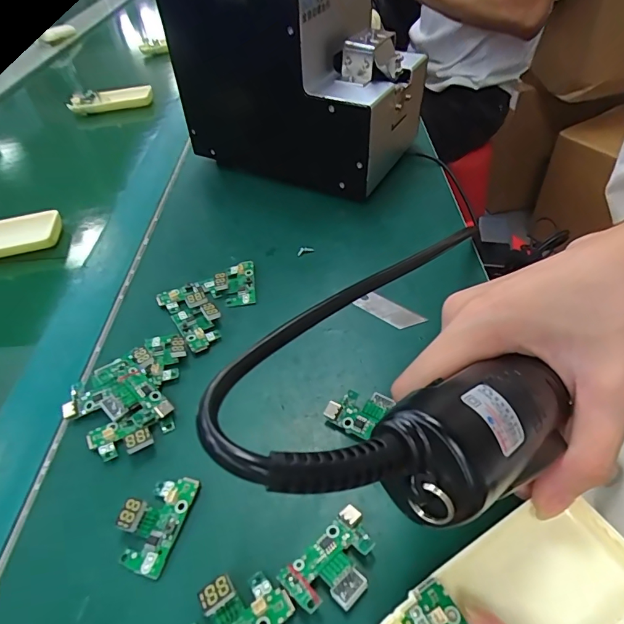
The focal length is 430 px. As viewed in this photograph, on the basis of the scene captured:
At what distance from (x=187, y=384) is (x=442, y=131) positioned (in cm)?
85.9

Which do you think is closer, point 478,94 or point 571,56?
point 478,94

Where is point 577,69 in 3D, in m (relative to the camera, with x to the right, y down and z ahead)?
(0.707, -0.645, 1.151)

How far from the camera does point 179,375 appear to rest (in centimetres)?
24.5

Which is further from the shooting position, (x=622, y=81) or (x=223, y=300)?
(x=622, y=81)

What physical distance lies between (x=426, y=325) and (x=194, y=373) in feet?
0.46

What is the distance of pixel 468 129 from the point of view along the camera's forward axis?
944 mm

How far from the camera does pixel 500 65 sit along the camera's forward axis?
34.08 inches

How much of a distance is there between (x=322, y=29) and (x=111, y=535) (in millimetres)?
343

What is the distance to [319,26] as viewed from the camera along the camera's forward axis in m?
0.31

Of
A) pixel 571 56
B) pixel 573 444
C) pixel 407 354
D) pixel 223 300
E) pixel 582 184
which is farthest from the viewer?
pixel 582 184

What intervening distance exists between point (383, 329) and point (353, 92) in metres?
0.18

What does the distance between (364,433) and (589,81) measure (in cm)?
141.1

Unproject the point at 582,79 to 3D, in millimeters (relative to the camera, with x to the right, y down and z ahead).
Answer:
(738, -635, 1179)

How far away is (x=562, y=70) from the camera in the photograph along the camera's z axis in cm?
114.5

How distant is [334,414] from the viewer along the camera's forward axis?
216mm

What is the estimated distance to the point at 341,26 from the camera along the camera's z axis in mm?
338

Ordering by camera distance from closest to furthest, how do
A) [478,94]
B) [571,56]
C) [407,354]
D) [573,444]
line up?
[573,444], [407,354], [478,94], [571,56]

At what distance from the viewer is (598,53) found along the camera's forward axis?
1.13m

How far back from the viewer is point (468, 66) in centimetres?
87.2

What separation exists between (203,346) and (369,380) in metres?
0.10

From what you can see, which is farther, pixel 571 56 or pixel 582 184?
pixel 582 184

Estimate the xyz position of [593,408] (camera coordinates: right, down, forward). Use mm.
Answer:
(106, 36, 163)
